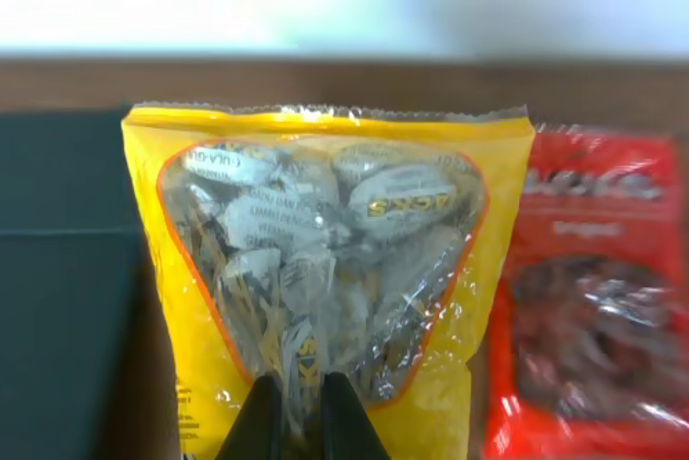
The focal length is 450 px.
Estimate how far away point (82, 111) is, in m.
0.268
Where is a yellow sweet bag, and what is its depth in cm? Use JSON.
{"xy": [330, 213], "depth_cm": 10.2}
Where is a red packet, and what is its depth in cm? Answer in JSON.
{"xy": [604, 386], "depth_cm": 20.1}
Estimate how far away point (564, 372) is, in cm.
20.3
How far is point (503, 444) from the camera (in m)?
0.203
